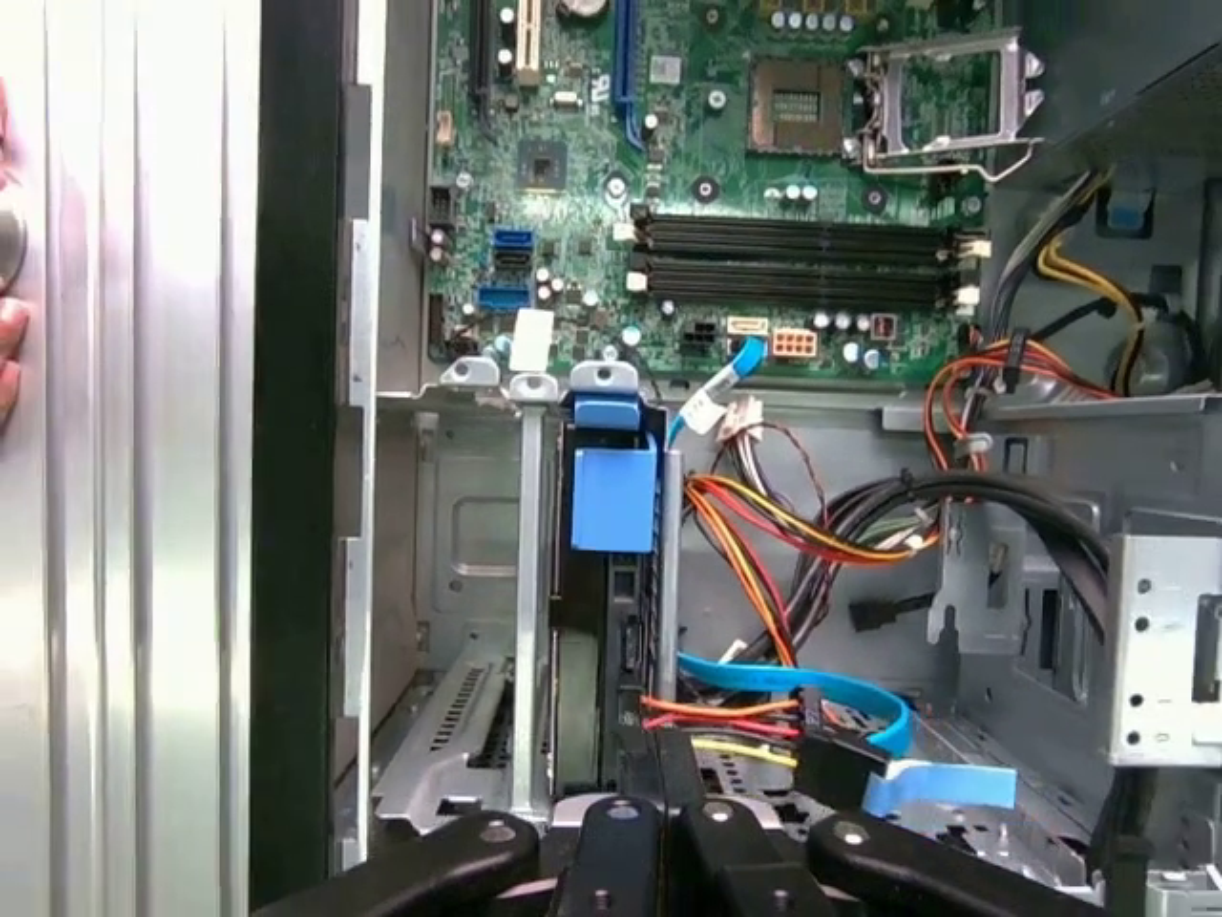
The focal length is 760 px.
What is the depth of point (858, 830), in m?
0.106
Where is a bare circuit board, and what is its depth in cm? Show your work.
Location: (646, 180)
Opposite edges: (432, 174), (983, 195)
Apparent size = √((983 − 432)² + (195 − 174)²) = 551 px
Physical size ≈ 24.2 cm
Distance from the camera = focal length × physical size / apparent size = 760 × 24.2 / 551 = 33.4 cm
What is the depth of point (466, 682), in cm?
30.9
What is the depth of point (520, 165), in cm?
32.5
